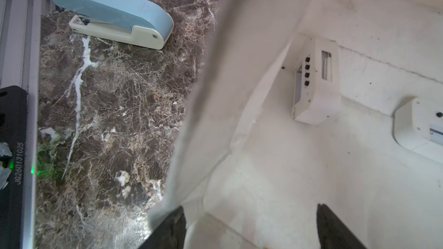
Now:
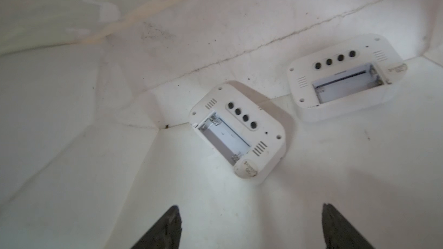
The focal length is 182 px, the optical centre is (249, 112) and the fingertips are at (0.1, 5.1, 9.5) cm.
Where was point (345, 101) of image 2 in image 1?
out of view
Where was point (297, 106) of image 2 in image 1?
[405, 129]
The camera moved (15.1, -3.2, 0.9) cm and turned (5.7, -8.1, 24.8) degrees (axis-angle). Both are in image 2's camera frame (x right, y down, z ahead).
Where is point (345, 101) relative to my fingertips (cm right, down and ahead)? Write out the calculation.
In image 1: out of view, so can't triangulate
Depth by eye: about 16.2 cm
Right of the camera = (x - centre x) * depth / focal length = (345 - 249) * 16.2 / 182 = 8.5 cm
Down from the camera = (y - centre y) * depth / focal length = (101 - 112) * 16.2 / 182 = -1.0 cm
Offset = (right, down, depth) - fingertips = (8.5, -1.0, 16.2) - (0.1, 5.1, 9.5) = (8.4, -6.1, 6.7) cm
Between the fingers? no
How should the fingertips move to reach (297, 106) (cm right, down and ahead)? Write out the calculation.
In image 1: (405, 129)
Lens distortion: small
With the camera's turn undone = (405, 129) rotated by (-5.7, 8.1, -24.8) degrees = (450, 68)
Disparity in x = 450 - 297 = 153 px
Pixels from centre = 450 - 249 = 201 px
Depth = (focal length * move right - pixels from centre * move ahead) / disparity = (182 * 15.1 - 201 * 0.9) / 153 = (2748.2 - 180.9) / 153 = 2567.3 / 153 = 16.8 cm
Right of the camera = (x - centre x) * depth / focal length = (297 - 249) * 16.8 / 182 = 4.4 cm
Down from the camera = (y - centre y) * depth / focal length = (106 - 112) * 16.8 / 182 = -0.6 cm
Offset = (right, down, depth) - fingertips = (4.4, -0.6, 16.8) - (0.1, 5.1, 9.5) = (4.3, -5.7, 7.3) cm
Between the fingers? no
